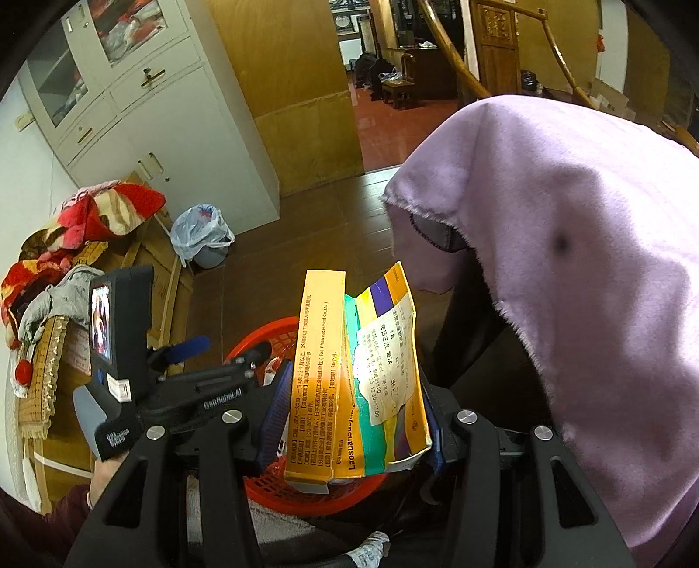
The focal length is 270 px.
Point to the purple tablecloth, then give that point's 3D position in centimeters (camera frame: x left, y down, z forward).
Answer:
(581, 280), at (-10.2, -0.8, 8.7)

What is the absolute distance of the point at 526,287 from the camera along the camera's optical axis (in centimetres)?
12.4

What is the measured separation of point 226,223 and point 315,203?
0.46 m

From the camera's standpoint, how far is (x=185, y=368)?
89.0cm

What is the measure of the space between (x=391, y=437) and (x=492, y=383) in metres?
0.74

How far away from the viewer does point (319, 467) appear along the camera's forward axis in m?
0.09

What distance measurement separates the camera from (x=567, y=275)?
0.313 feet

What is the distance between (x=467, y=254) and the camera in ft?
0.84

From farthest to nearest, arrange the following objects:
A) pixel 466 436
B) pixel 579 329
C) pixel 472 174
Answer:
pixel 472 174 > pixel 579 329 > pixel 466 436

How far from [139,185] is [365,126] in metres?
1.98

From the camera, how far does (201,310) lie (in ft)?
3.38

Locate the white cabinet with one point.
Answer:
(144, 136)

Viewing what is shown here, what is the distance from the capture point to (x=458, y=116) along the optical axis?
0.470 feet

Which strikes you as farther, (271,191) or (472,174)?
(271,191)

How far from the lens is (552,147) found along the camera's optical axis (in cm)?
9.0

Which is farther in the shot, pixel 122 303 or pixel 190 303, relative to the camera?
pixel 190 303

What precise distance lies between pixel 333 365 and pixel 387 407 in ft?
0.10

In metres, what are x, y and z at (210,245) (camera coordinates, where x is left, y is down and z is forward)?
(0.592, -0.221, 1.011)

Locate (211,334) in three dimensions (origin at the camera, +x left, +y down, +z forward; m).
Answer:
(0.555, 0.144, 0.963)
